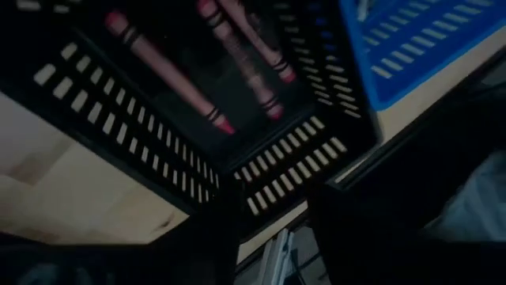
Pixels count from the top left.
A vertical partition drawn in the image halfway between the pink crayon located at column 120, row 28 and the red-pink crayon located at column 278, row 62 splits the picture in two. Which part holds the red-pink crayon located at column 278, row 62: left or right?
Answer:
right
Switching this landscape shot to portrait by rotating it 90 degrees to the left, is the pink crayon located at column 120, row 28 above or below the red-pink crayon located at column 278, row 62?
Answer:
below
